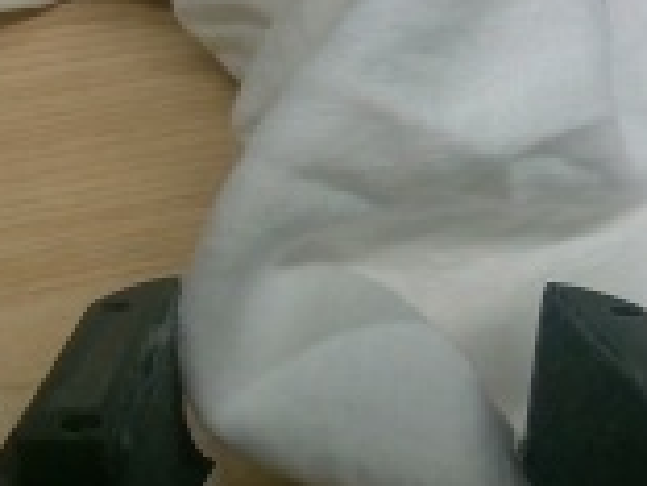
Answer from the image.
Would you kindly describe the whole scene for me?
A crumpled, folded piece of white fabric fills much of the view, resting on a light brown surface with a wood grain. Two dark gripper jaws appear at the lower left and lower right, with part of the fabric between them. The image is somewhat blurry.
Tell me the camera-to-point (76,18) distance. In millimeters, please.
~176 mm
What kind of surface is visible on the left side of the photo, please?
A light wood-grain surface
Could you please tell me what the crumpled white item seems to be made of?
Soft woven fabric
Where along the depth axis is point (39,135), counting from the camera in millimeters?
~157 mm
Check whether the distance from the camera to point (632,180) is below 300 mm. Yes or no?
yes
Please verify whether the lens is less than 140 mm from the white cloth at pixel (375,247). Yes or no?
yes
